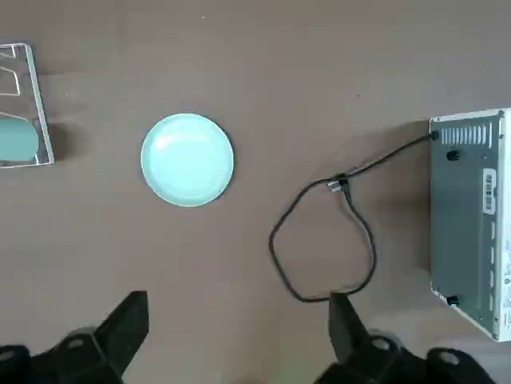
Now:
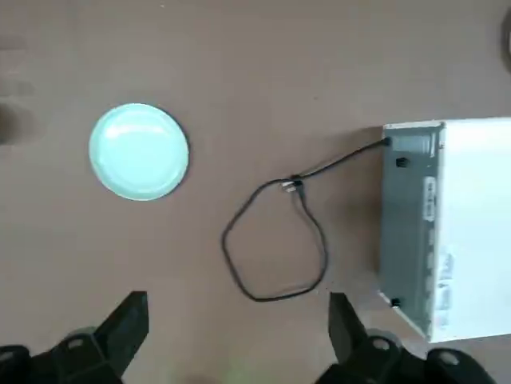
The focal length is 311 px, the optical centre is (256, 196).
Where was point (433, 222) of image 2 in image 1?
[494, 215]
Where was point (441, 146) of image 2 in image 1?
[500, 136]
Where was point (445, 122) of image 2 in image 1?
[503, 110]
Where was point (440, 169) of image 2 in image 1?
[500, 159]
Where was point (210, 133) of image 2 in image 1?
[254, 137]
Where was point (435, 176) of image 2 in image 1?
[494, 167]
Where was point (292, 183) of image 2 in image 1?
[337, 183]
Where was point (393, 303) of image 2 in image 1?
[449, 301]
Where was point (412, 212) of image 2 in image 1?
[468, 206]
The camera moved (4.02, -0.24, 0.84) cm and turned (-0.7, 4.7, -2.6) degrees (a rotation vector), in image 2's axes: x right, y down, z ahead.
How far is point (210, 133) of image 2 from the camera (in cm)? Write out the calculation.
In image 1: (254, 137)
Lens distortion: small
Without the rotation = (254, 137) rotated by (0.7, -4.7, 2.6) degrees = (231, 132)
Shift in x = 231 - 210 = 21 px
Pixels from centre = 231 - 256 = -25 px
Depth = (focal length * move right - pixels from centre * move ahead) / shift = (311 * 4.02 - (-25) * 0.84) / 21 = (1250.22 - (-21)) / 21 = 1271.22 / 21 = 60.5 cm
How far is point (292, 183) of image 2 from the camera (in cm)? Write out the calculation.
In image 1: (337, 183)
Lens distortion: small
Without the rotation = (337, 183) rotated by (0.7, -4.7, 2.6) degrees = (311, 183)
Shift in x = 311 - 292 = 19 px
Pixels from centre = 311 - 256 = 55 px
Depth = (focal length * move right - pixels from centre * move ahead) / shift = (311 * 4.02 - 55 * 0.84) / 19 = (1250.22 - 46.2) / 19 = 1204.02 / 19 = 63.4 cm
